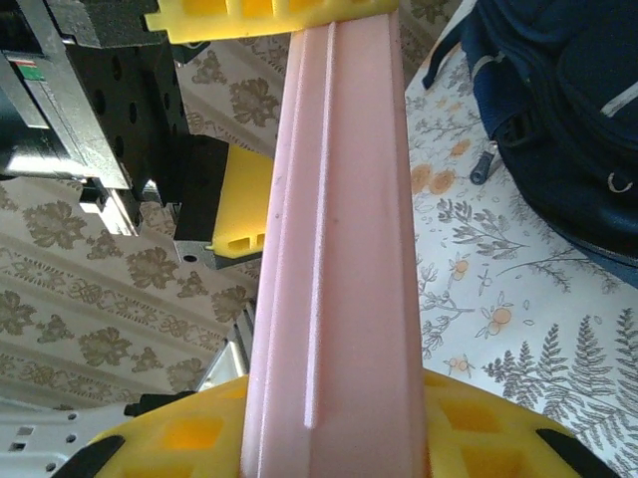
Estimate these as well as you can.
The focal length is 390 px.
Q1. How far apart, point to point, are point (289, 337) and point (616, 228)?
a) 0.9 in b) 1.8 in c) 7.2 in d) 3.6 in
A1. c

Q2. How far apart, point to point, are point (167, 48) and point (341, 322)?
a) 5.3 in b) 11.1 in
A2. a

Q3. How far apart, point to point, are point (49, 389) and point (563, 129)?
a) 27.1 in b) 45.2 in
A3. a

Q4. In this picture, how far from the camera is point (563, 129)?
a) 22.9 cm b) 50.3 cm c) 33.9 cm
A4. a

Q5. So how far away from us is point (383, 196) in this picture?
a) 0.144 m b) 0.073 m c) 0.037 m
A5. b

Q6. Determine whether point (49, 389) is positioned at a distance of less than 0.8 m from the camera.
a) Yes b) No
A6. a

